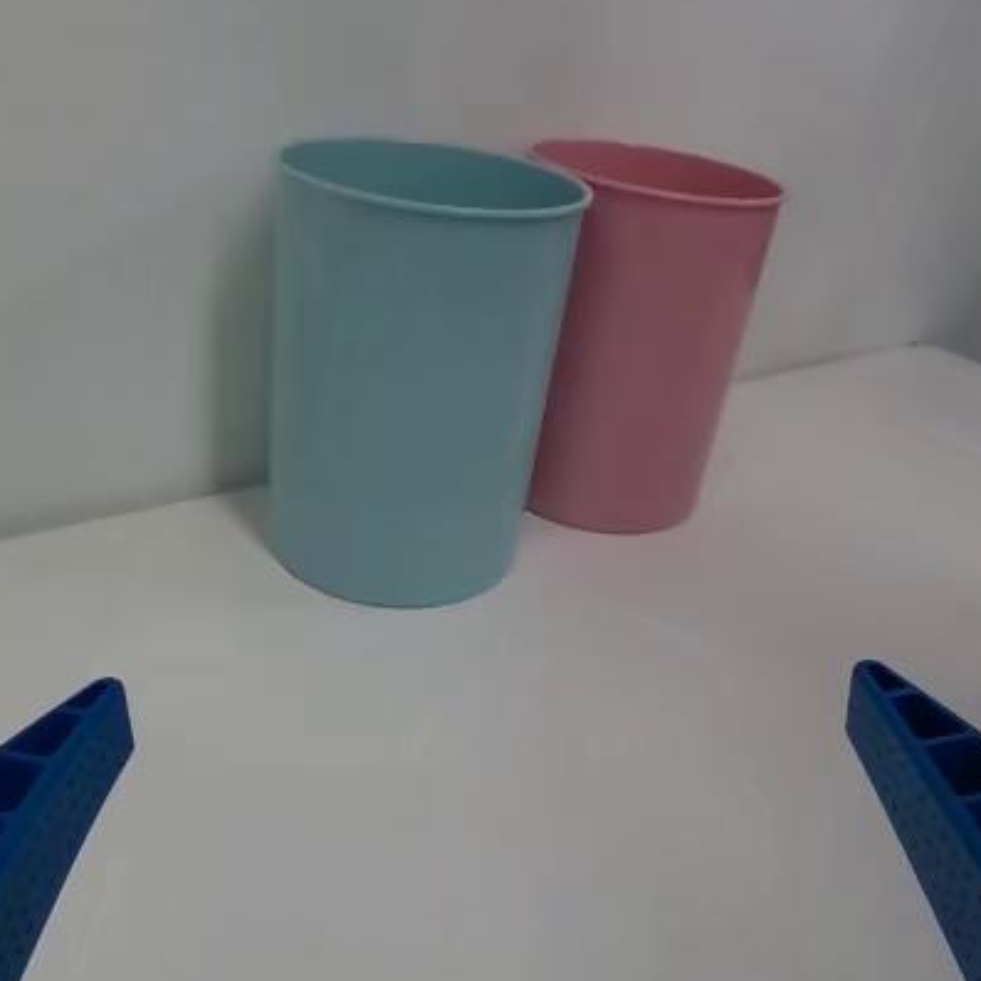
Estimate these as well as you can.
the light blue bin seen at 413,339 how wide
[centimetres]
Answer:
13.9 cm.
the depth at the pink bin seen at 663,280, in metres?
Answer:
0.554 m.
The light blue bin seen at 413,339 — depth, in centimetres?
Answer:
45.7 cm.
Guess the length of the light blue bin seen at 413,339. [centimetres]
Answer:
26.8 cm.
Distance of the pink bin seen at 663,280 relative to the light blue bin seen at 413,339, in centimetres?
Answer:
17.1 cm.
